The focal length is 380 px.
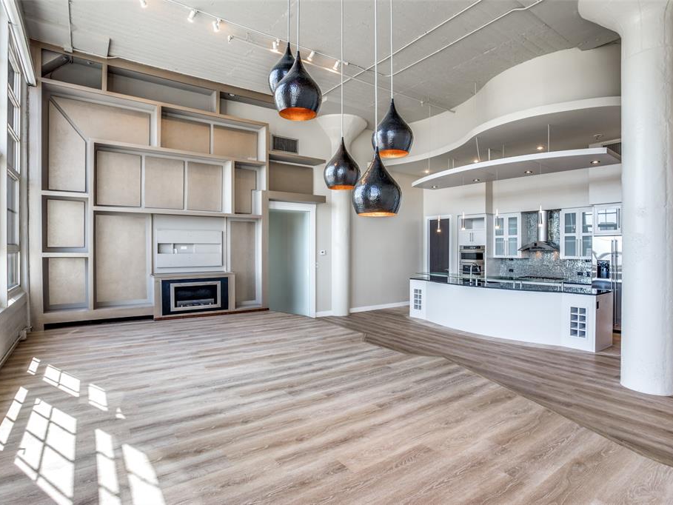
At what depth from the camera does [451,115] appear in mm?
7999

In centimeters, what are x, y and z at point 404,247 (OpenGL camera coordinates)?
(174, 12, -963)

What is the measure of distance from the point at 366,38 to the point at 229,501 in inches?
215

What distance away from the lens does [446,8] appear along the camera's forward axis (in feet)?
14.9

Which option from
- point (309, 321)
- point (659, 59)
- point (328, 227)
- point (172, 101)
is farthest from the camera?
point (328, 227)

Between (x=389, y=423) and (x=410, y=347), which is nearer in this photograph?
(x=389, y=423)

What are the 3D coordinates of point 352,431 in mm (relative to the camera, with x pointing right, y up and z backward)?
(97, -1094, -2326)

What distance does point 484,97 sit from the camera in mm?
6569

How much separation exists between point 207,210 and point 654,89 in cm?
617

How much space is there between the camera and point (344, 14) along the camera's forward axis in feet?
15.4

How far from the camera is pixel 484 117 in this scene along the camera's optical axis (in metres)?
6.52

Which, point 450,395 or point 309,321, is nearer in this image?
point 450,395

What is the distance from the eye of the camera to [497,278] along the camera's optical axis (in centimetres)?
634

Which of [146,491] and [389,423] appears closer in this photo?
[146,491]

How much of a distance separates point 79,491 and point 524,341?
568cm

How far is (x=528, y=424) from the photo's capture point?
242 centimetres

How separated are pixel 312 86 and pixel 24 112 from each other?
458 centimetres

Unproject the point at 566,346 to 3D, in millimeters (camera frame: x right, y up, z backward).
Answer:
(3300, -1352, -5362)

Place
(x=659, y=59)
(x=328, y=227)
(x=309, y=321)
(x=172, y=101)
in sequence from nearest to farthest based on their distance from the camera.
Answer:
(x=659, y=59) → (x=309, y=321) → (x=172, y=101) → (x=328, y=227)

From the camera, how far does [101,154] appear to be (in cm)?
584

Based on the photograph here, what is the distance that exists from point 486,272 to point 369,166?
22.6 ft

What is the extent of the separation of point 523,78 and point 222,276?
18.8ft

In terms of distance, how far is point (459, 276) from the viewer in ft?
22.8
